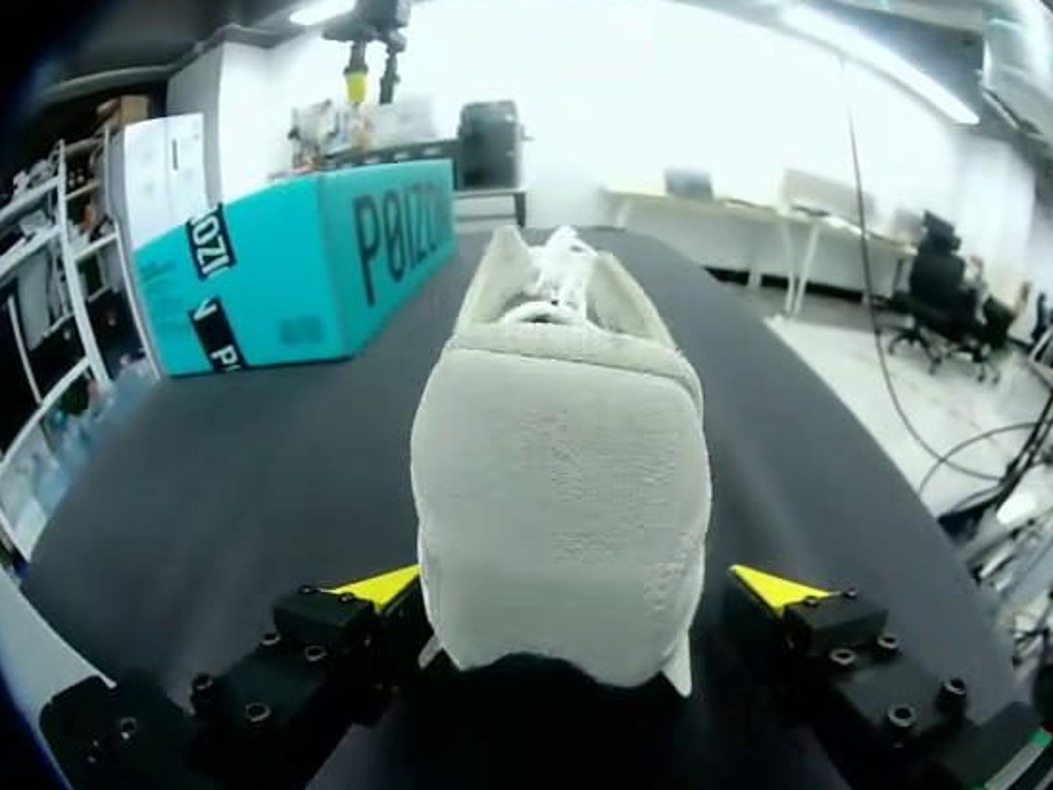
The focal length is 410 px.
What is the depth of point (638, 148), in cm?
243.8
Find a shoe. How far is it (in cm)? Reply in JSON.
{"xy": [560, 456], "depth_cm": 5.7}
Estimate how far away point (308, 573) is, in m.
0.140
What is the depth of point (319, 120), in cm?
203.2
